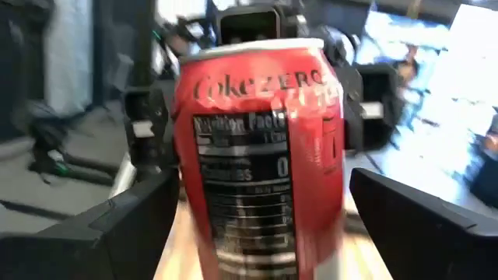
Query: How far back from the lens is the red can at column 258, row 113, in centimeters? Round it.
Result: Close to 8 cm.
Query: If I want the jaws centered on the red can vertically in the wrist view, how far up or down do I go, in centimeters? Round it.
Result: Offset is 4 cm up.
